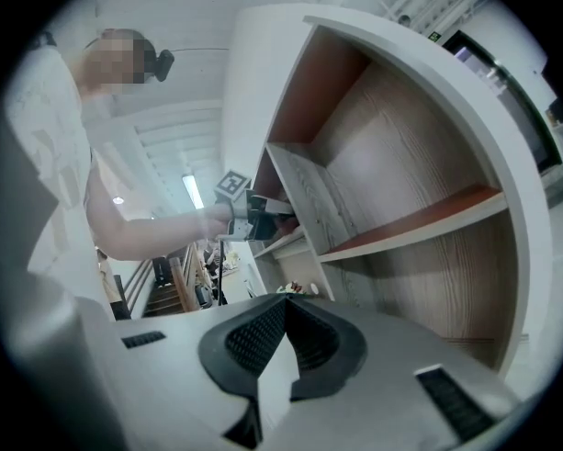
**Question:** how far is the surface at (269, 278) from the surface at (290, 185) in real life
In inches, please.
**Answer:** Best guess: 26.6 in.

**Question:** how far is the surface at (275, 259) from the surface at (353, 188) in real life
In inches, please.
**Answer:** Best guess: 26.5 in.

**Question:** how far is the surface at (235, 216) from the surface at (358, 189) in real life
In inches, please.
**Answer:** Best guess: 10.4 in.

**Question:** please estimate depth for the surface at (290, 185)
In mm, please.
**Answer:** Approximately 274 mm.

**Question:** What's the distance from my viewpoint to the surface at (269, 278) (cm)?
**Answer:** Depth: 80.6 cm.

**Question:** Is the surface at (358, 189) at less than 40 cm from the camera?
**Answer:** Yes.

